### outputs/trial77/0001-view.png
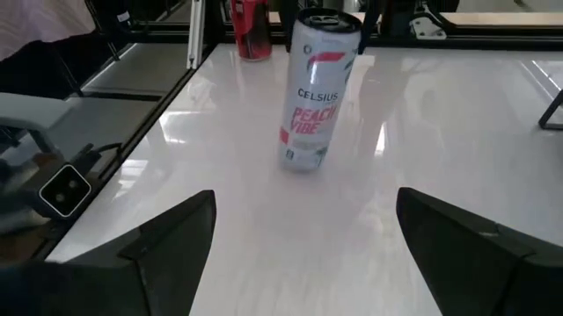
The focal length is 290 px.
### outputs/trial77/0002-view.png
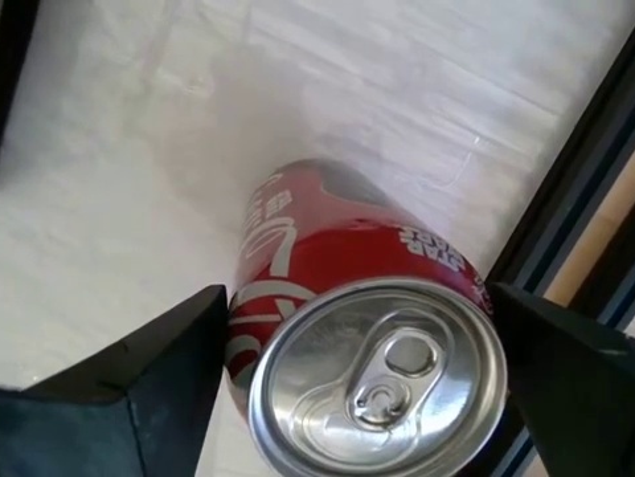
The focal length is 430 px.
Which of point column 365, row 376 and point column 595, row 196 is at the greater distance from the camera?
point column 595, row 196
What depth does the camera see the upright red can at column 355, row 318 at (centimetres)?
8.5 cm
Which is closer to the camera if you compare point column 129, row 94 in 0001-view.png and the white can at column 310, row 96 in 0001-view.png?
the white can at column 310, row 96 in 0001-view.png
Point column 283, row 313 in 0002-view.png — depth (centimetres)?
8.5 cm
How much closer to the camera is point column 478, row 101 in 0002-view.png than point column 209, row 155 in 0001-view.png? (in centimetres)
17.7 cm
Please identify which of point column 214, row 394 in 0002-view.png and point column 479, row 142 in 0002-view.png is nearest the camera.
point column 214, row 394 in 0002-view.png
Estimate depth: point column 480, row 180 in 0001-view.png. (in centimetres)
30.4 cm
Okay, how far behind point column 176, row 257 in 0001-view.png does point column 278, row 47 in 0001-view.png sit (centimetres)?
49.0 cm
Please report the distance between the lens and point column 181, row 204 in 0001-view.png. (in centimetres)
9.0 cm
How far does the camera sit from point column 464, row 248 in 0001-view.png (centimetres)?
7.3 cm
